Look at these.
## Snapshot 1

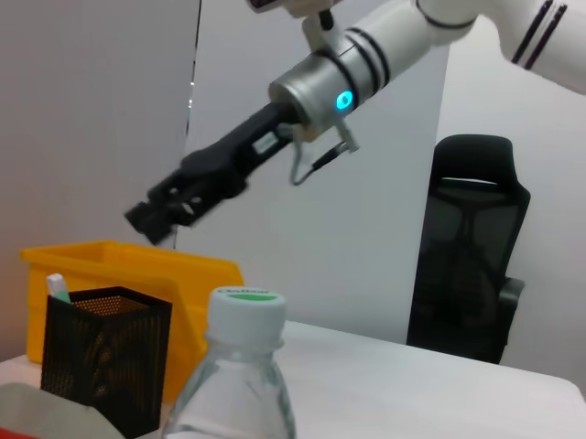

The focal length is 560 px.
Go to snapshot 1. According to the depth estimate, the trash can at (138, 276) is 52.3 centimeters from the camera.
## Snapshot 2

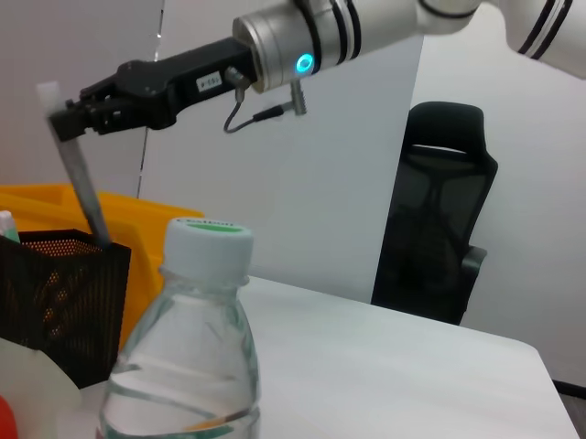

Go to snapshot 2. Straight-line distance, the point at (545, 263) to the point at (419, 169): 68.9 centimeters.
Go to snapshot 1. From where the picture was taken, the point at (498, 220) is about 218.0 centimeters away.
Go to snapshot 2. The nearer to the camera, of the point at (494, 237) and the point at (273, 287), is the point at (273, 287).
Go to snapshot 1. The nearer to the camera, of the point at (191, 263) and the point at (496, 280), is the point at (191, 263).
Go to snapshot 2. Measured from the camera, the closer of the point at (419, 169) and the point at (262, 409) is the point at (262, 409).
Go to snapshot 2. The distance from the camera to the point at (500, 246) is 240.0 centimeters.
